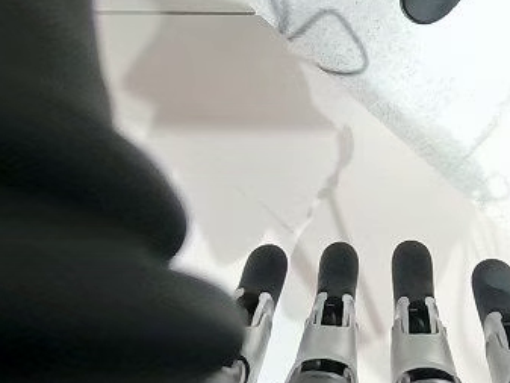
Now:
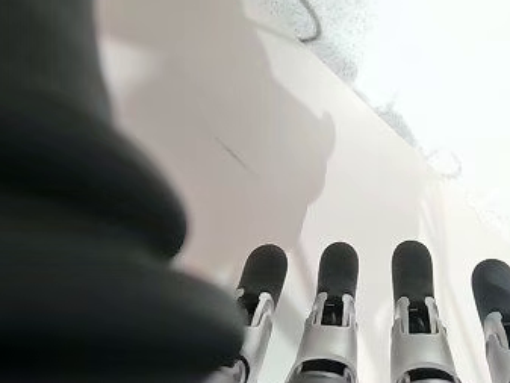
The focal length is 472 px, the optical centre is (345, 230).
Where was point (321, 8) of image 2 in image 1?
[366, 57]
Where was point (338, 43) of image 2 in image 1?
[381, 89]
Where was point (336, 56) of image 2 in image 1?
[380, 102]
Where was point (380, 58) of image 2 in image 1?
[423, 100]
